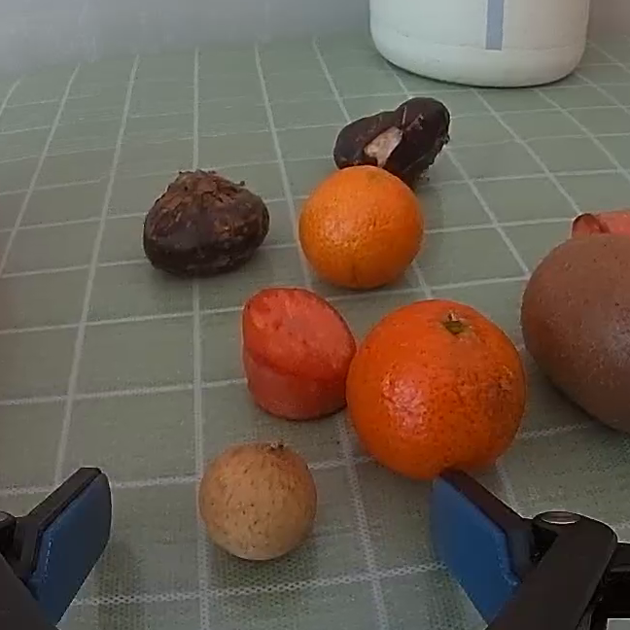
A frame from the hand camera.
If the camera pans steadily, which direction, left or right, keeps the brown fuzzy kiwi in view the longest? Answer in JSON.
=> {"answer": "right"}
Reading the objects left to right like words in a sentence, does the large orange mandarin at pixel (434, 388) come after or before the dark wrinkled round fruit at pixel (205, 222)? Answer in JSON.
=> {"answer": "after"}
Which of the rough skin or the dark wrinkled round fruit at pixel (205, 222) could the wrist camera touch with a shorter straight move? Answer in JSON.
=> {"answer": "the rough skin"}
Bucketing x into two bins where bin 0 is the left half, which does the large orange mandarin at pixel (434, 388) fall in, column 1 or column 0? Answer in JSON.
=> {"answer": "column 1"}
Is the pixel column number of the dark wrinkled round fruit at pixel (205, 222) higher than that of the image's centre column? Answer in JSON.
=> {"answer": "no"}
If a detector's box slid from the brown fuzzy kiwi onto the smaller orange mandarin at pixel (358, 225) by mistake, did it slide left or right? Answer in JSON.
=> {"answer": "left"}
